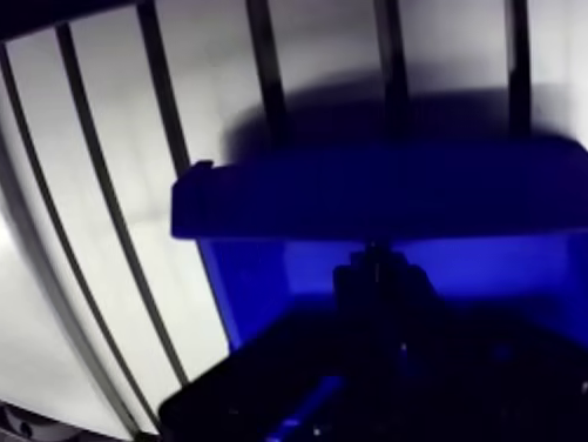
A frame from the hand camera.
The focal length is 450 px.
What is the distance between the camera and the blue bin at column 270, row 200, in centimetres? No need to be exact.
14 centimetres
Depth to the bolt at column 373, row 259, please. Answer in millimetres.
168 millimetres
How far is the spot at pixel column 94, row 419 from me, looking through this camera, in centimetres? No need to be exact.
34 centimetres
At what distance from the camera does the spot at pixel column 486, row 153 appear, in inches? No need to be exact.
6 inches
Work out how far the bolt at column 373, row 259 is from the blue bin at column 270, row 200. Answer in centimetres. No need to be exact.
5 centimetres
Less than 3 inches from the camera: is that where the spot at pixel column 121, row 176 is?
No
